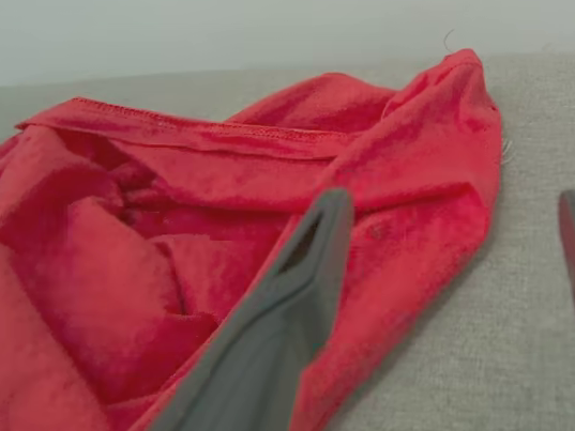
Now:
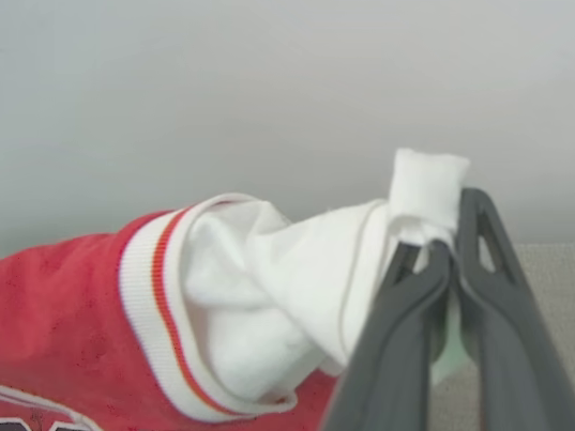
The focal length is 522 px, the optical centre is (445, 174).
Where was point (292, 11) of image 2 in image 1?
out of view
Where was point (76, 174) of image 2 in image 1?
[132, 44]
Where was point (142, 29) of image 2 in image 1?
out of view
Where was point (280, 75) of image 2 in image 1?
out of view
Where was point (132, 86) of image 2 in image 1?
out of view
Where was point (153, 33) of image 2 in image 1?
out of view
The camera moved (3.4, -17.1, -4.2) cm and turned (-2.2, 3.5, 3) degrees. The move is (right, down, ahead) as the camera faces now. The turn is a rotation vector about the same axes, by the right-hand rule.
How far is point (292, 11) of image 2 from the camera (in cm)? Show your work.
Match in image 1: out of view, so can't triangulate
Estimated depth ≈ 50.5 cm
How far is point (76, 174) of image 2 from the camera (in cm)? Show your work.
Match in image 1: (132, 44)
Lens distortion: small
Without the rotation = (132, 44) rotated by (2.2, -3.5, -3) degrees = (76, 35)
Parallax in y = 35 - 174 = -139 px
Pixels from centre = 35 - 174 = -139 px
Depth = (focal length * move down - pixels from centre * move ahead) / parallax = (522 * (-17.1) - (-139) * (-4.2)) / (-139) = (-8926.2 - 583.8) / (-139) = -9510 / (-139) = 68.4 cm
